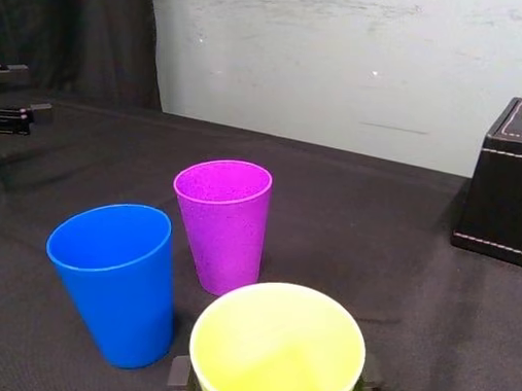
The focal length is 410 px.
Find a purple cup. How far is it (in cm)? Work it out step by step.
Position in the image: (235, 209)
Edges: (187, 235), (267, 214)
Span in the image = √((267 - 187)² + (235 - 214)²) = 83 px
True span ≈ 5.3 cm
Depth = focal length × true span / span in the image = 410 × 5.3 / 83 = 26.2 cm
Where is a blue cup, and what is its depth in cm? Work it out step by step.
Position in the image: (111, 255)
Edges: (108, 206), (110, 363)
Span in the image = √((110 - 108)² + (363 - 206)²) = 157 px
True span ≈ 9.2 cm
Depth = focal length × true span / span in the image = 410 × 9.2 / 157 = 24.0 cm
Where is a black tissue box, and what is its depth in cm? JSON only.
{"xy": [516, 219], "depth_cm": 29.8}
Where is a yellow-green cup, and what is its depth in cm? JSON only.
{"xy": [278, 348], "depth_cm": 17.9}
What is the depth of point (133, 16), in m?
0.818
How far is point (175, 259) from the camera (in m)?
0.328
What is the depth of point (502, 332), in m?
0.257
